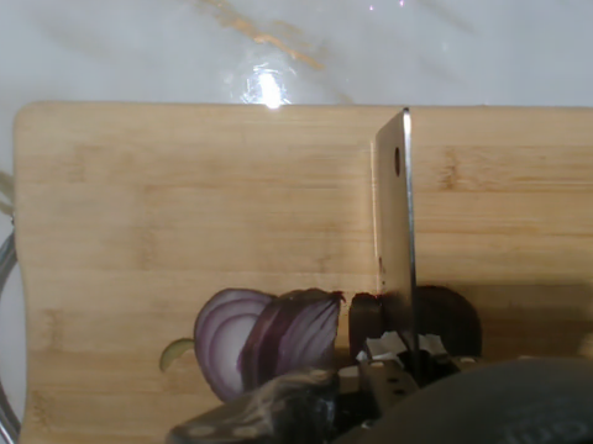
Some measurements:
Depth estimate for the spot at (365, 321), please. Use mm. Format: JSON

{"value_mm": 241}

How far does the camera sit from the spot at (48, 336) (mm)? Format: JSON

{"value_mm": 271}

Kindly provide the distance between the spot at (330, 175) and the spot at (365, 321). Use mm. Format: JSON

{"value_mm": 69}

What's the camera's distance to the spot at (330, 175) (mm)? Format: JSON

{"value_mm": 260}

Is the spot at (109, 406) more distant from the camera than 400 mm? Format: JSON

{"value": false}

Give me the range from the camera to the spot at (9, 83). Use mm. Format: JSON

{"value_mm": 284}

